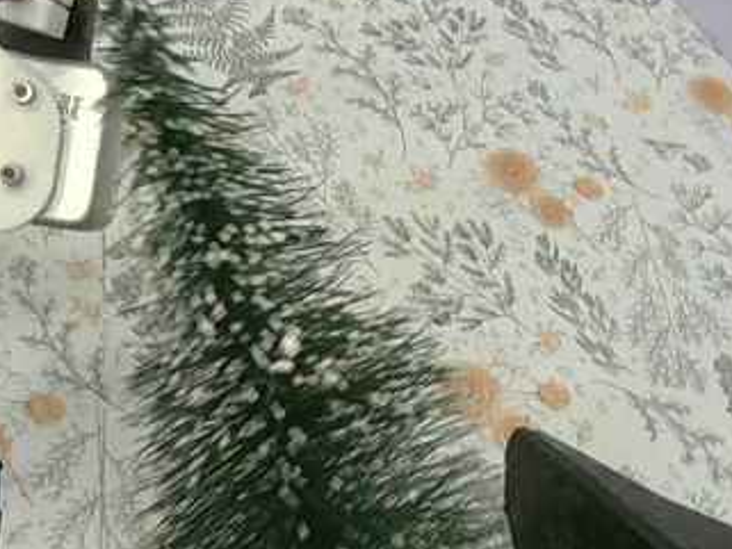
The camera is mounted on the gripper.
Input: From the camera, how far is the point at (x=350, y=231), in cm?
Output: roughly 59.4 centimetres
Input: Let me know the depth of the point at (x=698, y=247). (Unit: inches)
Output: roughly 25.8 inches
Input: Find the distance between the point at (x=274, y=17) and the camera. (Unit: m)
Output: roughly 0.688 metres
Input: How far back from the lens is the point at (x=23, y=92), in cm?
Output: roughly 21.2 centimetres
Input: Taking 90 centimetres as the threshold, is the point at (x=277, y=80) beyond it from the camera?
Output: nope
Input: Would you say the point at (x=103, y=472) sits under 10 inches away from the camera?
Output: nope
